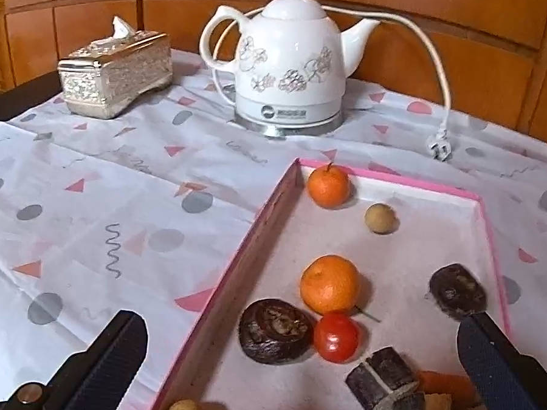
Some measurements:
> Can you estimate how wide the red tomato actually is?
2.8cm wide.
> Work out how far the white floral kettle at (290, 65) is from the silver tissue box at (116, 77).
About 26.6cm, straight-line.
> the pink-rimmed tray vs the red tomato, which is further away
The pink-rimmed tray is more distant.
> Compute the depth of the white floral kettle in camera coordinates.
The depth is 41.7cm.
